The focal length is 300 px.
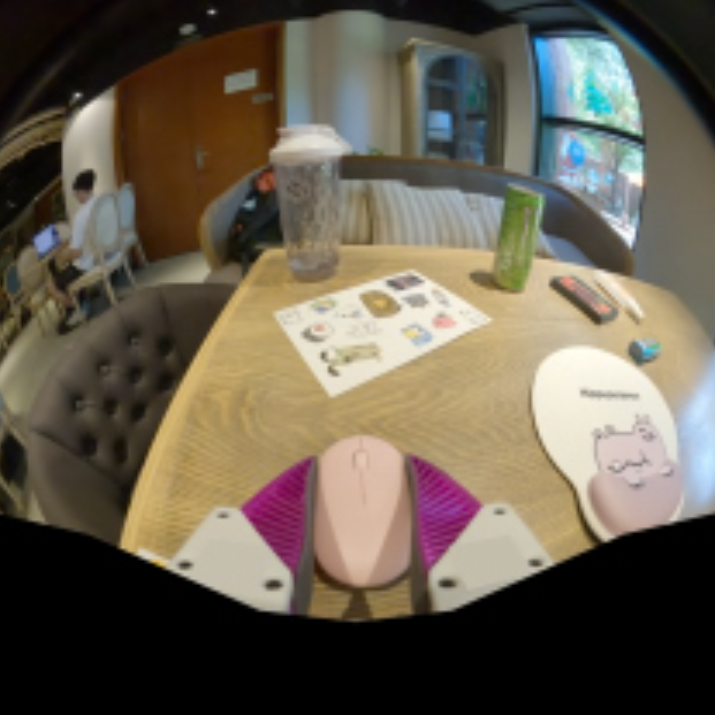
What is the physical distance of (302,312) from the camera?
1.158 feet

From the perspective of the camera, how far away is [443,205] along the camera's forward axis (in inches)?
43.11

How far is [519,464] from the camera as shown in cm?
19.5

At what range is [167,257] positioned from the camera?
2678 mm

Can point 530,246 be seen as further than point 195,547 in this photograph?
Yes

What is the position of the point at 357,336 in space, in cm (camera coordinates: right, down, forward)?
(0.0, -2.1, 31.3)

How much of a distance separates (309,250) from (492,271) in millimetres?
267

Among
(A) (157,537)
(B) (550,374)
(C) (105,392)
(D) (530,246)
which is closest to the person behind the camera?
(A) (157,537)

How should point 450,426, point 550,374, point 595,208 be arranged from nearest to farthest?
point 450,426
point 550,374
point 595,208

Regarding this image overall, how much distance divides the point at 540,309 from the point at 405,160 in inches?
48.20

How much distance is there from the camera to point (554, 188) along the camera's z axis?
1132 millimetres

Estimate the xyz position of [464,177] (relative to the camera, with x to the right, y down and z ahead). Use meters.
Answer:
(0.519, -0.861, 1.203)

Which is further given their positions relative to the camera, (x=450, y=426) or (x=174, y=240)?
(x=174, y=240)

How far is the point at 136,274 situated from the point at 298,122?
222.8cm

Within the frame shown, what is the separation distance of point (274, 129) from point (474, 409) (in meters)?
2.96

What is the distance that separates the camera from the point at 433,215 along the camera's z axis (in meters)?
1.05

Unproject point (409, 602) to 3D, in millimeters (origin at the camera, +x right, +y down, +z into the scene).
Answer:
(30, 144, 129)

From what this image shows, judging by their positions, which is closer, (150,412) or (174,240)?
(150,412)

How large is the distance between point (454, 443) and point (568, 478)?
0.10 metres

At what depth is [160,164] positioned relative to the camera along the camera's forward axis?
80.02 inches

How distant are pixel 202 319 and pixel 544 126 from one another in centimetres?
258.6

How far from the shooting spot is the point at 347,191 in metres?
1.19

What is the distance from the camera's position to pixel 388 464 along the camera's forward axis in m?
0.16
